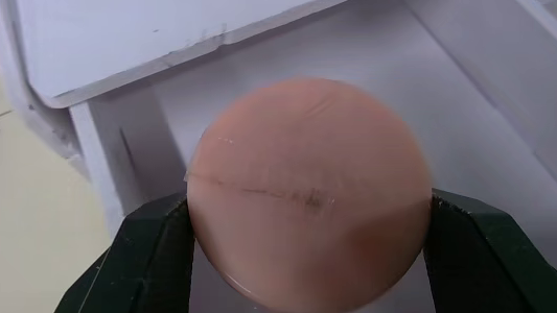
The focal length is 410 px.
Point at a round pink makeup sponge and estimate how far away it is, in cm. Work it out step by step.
Pixel: (307, 197)
Edges: (231, 104), (389, 288)
Span in pixels = √((389 - 231)² + (288 - 104)²) = 243 px
Actual span ≈ 5.6 cm
Distance from the camera = focal length × actual span / span in pixels = 410 × 5.6 / 243 = 9.4 cm
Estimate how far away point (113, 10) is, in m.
0.129
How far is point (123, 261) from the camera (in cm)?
6.8
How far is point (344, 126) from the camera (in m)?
0.098
